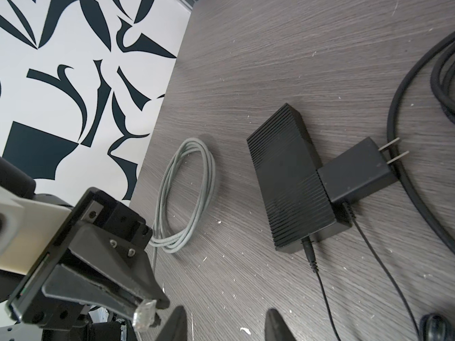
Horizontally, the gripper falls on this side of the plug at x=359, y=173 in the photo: left
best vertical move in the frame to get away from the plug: down
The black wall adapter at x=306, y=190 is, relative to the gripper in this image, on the right.
